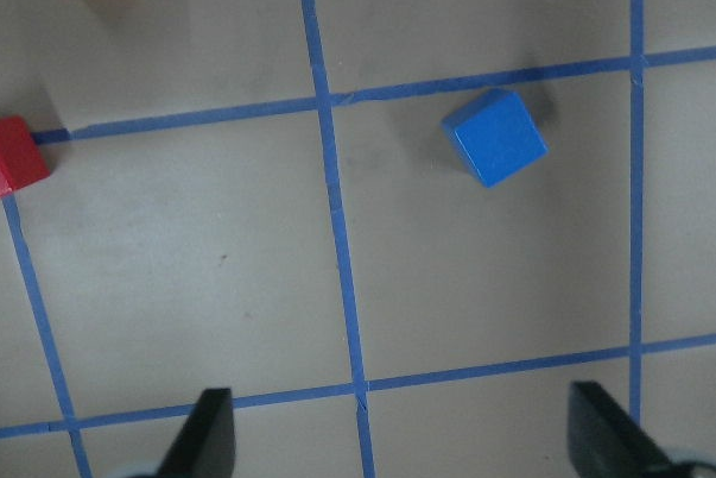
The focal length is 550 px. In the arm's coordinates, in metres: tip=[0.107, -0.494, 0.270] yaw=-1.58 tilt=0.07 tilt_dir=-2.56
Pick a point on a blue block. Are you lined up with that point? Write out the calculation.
Blue block: at (494, 134)
Spot straight below the gripper: (358, 212)
Gap right in the picture ≈ 0.091 m
Gap up in the picture ≈ 0.061 m
Picture right, in the arm's axes = (cos(yaw), sin(yaw)) = (cos(-1.58), sin(-1.58)) = (-0.009, -1.000)
Picture up, in the arm's axes = (-sin(yaw), cos(yaw)) = (1.000, -0.009)
Move = gap right × picture right + gap up × picture up = 0.091 × (-0.009, -1.000) + 0.061 × (1.000, -0.009) = (0.060, -0.092) m
Target = tip + move = (0.107, -0.494) + (0.060, -0.092) = (0.167, -0.586) m
Distance to move = √(0.060² + (-0.092)²) = 0.110 m
Lined up (within 0.02 m)? 0.110 ≥ 0.02, so no
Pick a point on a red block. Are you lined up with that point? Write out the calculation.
Red block: at (10, 164)
Spot straight below the gripper: (358, 212)
Gap right in the picture ≈ -0.235 m
Gap up in the picture ≈ 0.049 m
Picture right, in the arm's axes = (cos(yaw), sin(yaw)) = (cos(-1.58), sin(-1.58)) = (-0.009, -1.000)
Picture up, in the arm's axes = (-sin(yaw), cos(yaw)) = (1.000, -0.009)
Move = gap right × picture right + gap up × picture up = -0.235 × (-0.009, -1.000) + 0.049 × (1.000, -0.009) = (0.051, 0.235) m
Target = tip + move = (0.107, -0.494) + (0.051, 0.235) = (0.158, -0.259) m
Distance to move = √(0.051² + 0.235²) = 0.240 m
Lined up (within 0.02 m)? 0.240 ≥ 0.02, so no
